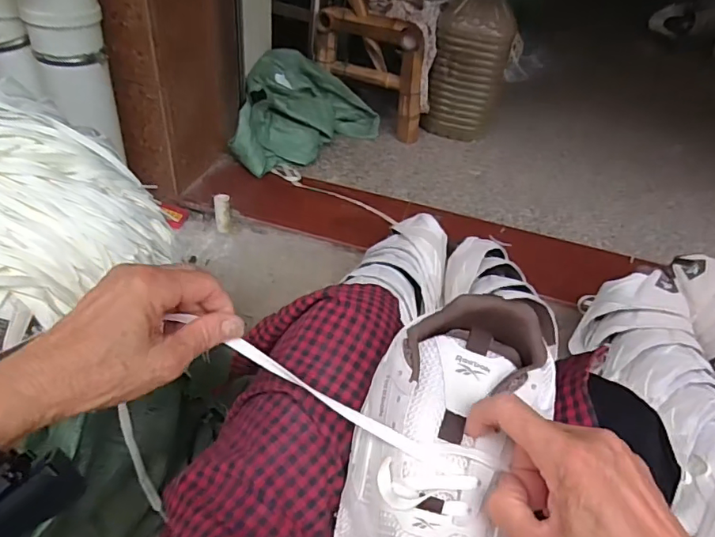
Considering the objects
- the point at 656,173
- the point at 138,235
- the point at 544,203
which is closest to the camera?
the point at 138,235

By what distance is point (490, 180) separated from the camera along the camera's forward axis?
1291mm

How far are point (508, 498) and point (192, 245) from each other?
89.3cm

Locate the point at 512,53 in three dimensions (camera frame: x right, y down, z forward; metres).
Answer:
(0.548, -0.758, 1.858)

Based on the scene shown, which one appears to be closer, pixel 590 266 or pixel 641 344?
pixel 641 344

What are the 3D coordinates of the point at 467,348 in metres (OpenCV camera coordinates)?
(0.077, 0.056, 0.358)

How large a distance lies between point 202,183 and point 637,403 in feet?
3.258

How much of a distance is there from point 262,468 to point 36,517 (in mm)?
133

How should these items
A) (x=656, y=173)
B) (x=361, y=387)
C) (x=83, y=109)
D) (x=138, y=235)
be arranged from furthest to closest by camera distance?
(x=656, y=173)
(x=83, y=109)
(x=138, y=235)
(x=361, y=387)

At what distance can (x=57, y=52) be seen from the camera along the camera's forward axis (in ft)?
2.746

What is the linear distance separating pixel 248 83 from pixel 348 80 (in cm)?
30.9

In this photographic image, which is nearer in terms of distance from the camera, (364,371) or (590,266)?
(364,371)

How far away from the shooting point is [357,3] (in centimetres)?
127.7

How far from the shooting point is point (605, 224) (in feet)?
3.915

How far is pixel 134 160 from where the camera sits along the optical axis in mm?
1044

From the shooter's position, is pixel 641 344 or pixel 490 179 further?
pixel 490 179

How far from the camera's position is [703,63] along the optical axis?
2.367m

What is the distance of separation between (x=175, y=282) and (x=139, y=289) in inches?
0.89

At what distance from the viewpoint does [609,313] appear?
0.831 m

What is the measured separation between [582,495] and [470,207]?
975 millimetres

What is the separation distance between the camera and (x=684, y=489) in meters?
0.664

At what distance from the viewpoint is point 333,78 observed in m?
1.403

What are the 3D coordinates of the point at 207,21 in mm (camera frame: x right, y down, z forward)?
(-293, -481, 1022)
